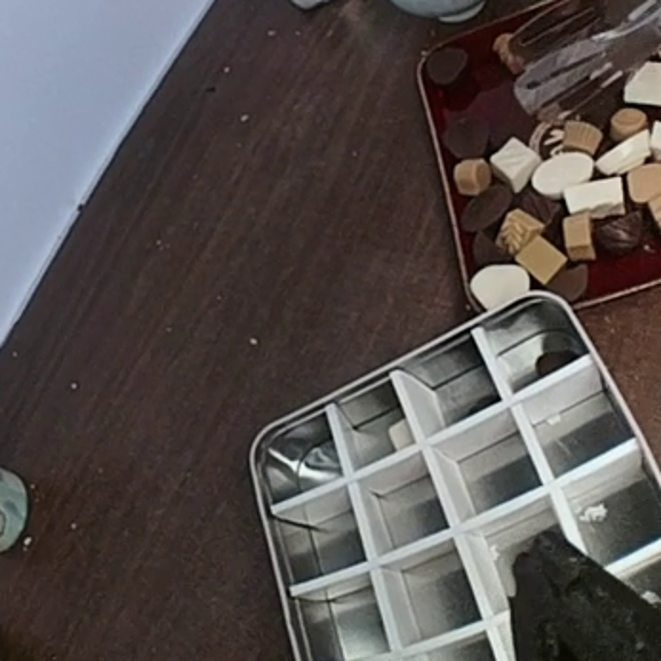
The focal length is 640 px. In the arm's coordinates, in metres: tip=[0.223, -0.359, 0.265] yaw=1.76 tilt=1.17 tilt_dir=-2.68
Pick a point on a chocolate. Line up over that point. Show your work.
Chocolate: pixel (486, 208)
Where the gripper would land: (520, 620)
Error right in the image ≈ 0.030 m, ignoring height (the point only appears left of the landing spot because of the viewpoint)
Error up in the image ≈ 0.230 m
Image right, in the arm's axes = (cos(yaw), sin(yaw)) = (cos(1.76), sin(1.76)) = (-0.188, 0.982)
Image up, in the arm's axes = (-sin(yaw), cos(yaw)) = (-0.982, -0.188)
Move = error right · image right + error up · image up = 0.030 · (-0.188, 0.982) + 0.230 · (-0.982, -0.188) = (-0.232, -0.014) m
Goal = tip + move = (0.223, -0.359) + (-0.232, -0.014) = (-0.009, -0.373) m
Length of the move = √((-0.232)² + (-0.014)²) = 0.232 m
Lined up to begin with (within 0.02 m)? 0.232 ≥ 0.02, so no
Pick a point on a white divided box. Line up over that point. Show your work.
White divided box: pixel (393, 541)
Where the gripper would land: (520, 620)
Error right in the image ≈ -0.051 m
Error up in the image ≈ 0.046 m
Image right, in the arm's axes = (cos(yaw), sin(yaw)) = (cos(1.76), sin(1.76)) = (-0.188, 0.982)
Image up, in the arm's axes = (-sin(yaw), cos(yaw)) = (-0.982, -0.188)
Move = error right · image right + error up · image up = -0.051 · (-0.188, 0.982) + 0.046 · (-0.982, -0.188) = (-0.036, -0.059) m
Goal = tip + move = (0.223, -0.359) + (-0.036, -0.059) = (0.187, -0.418) m
Length of the move = √((-0.036)² + (-0.059)²) = 0.069 m
Lined up to begin with (within 0.02 m)? 0.069 ≥ 0.02, so no
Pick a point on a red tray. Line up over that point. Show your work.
Red tray: pixel (482, 94)
Where the gripper would land: (520, 620)
Error right in the image ≈ 0.053 m, ignoring height (the point only appears left of the landing spot because of the viewpoint)
Error up in the image ≈ 0.338 m
Image right, in the arm's axes = (cos(yaw), sin(yaw)) = (cos(1.76), sin(1.76)) = (-0.188, 0.982)
Image up, in the arm's axes = (-sin(yaw), cos(yaw)) = (-0.982, -0.188)
Move = error right · image right + error up · image up = 0.053 · (-0.188, 0.982) + 0.338 · (-0.982, -0.188) = (-0.342, -0.011) m
Goal = tip + move = (0.223, -0.359) + (-0.342, -0.011) = (-0.119, -0.370) m
Length of the move = √((-0.342)² + (-0.011)²) = 0.342 m
Lined up to begin with (within 0.02 m)? 0.342 ≥ 0.02, so no
